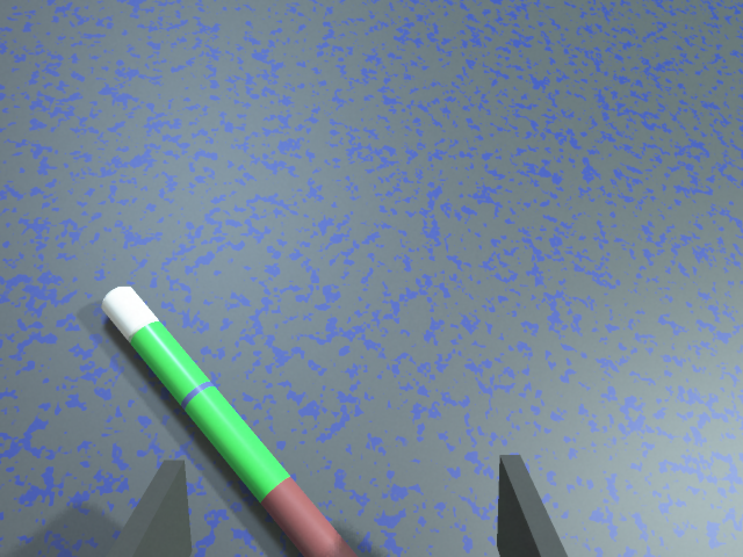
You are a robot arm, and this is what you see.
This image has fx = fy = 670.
Q1. What's the left-right and up-down distance between where the gripper is pointing and the spot at (685, 62)?
Options: right by 13 centimetres, down by 10 centimetres | right by 13 centimetres, up by 10 centimetres | left by 13 centimetres, down by 10 centimetres | left by 13 centimetres, up by 10 centimetres
A1. right by 13 centimetres, up by 10 centimetres

Q2. left or right of the jaws: the pen @ (224, 427)
Options: right | left
A2. left

Q3. How far does the hand have to reach forward to get level with the spot at (17, 46)?
Options: 6 centimetres | 10 centimetres
A3. 10 centimetres

Q4. How much should the end effector move right or left, up or down, and forward or back to get to the spot at (687, 44)?
Options: right by 14 centimetres, down by 11 centimetres, forward by 17 centimetres | right by 14 centimetres, up by 11 centimetres, forward by 17 centimetres | left by 14 centimetres, up by 11 centimetres, forward by 17 centimetres | left by 14 centimetres, down by 11 centimetres, forward by 17 centimetres
A4. right by 14 centimetres, up by 11 centimetres, forward by 17 centimetres

